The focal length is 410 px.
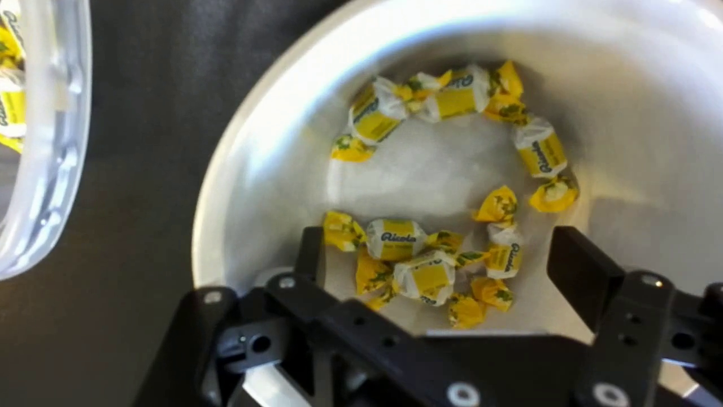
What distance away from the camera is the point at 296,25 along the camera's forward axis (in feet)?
0.522

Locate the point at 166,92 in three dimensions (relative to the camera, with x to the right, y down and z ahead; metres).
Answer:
(-0.080, -0.045, 0.167)

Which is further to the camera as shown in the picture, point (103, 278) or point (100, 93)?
point (103, 278)

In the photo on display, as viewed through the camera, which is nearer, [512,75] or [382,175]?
[512,75]

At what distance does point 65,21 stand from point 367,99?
89mm

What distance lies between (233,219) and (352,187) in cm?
6.5

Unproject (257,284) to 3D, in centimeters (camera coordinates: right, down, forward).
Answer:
(-3.5, 2.6, 13.5)

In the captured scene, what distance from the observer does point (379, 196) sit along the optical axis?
0.582ft

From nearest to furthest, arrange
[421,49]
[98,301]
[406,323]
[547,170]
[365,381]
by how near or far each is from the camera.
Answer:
[365,381] → [421,49] → [547,170] → [406,323] → [98,301]

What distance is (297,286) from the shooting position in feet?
0.371

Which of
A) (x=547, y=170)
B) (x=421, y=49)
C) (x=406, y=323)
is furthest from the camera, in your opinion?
(x=406, y=323)

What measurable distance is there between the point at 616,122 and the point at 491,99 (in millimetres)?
43

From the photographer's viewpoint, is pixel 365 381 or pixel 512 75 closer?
pixel 365 381

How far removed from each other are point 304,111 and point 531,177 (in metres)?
0.103

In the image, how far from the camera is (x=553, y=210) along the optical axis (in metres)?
0.171

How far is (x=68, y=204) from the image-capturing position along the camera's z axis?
13.2 cm

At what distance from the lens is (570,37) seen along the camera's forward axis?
122 millimetres

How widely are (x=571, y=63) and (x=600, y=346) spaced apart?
0.309 feet

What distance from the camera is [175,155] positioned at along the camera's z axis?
7.01 inches

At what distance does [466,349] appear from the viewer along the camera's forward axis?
91 millimetres

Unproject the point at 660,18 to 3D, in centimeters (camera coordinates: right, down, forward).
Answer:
(7.4, -4.6, 10.3)

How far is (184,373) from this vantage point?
0.270 ft
